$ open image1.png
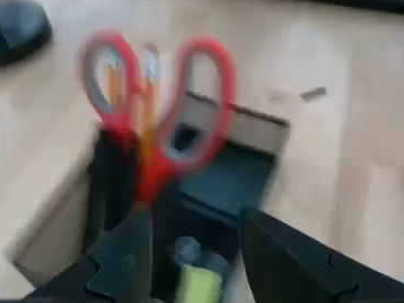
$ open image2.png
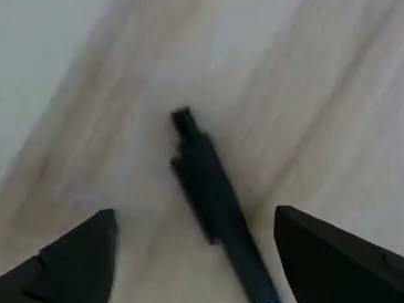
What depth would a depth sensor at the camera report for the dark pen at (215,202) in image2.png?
11.0 cm

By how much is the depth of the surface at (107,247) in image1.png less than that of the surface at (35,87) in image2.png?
2.2 cm

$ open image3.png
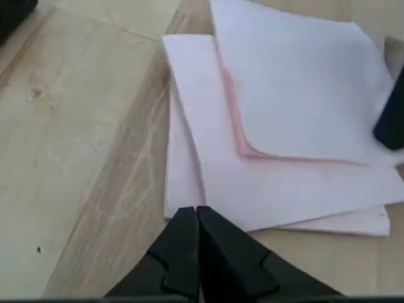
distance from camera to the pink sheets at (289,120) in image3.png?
12.6 cm

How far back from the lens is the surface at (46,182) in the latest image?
9.8 cm

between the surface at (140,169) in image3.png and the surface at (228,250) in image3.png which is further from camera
The surface at (140,169) in image3.png

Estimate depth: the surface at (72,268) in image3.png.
8.9 cm

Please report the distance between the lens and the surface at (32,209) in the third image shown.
9.3 cm

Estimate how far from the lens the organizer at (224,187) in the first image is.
33.0 cm

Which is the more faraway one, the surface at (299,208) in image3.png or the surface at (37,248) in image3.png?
The surface at (299,208) in image3.png

